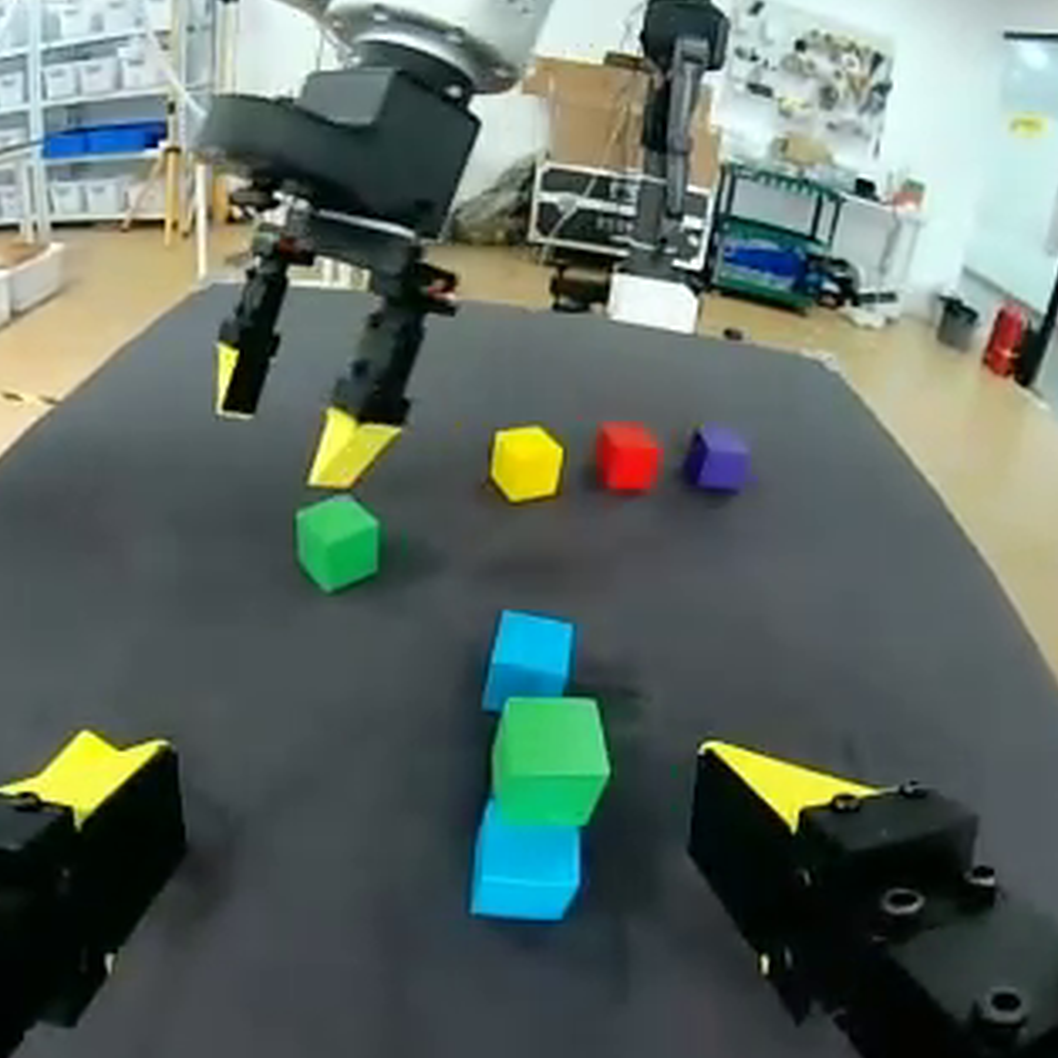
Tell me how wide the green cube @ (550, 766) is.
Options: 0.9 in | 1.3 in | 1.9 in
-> 1.3 in
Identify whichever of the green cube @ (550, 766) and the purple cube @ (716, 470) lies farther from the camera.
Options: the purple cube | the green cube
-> the purple cube
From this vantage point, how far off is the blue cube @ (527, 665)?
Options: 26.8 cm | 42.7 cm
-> 26.8 cm
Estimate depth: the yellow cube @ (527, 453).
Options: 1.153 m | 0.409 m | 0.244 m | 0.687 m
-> 0.409 m
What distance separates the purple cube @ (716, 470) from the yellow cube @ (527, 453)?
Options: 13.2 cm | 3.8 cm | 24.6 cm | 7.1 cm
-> 13.2 cm
